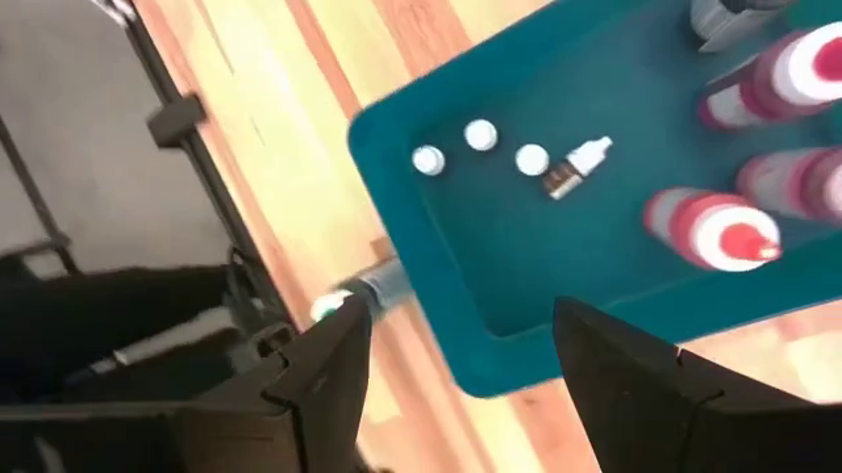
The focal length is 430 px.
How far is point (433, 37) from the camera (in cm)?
29.3
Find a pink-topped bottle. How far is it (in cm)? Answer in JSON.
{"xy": [782, 87], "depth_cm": 16.9}
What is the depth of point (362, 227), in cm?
33.1
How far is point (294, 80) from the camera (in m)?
0.329
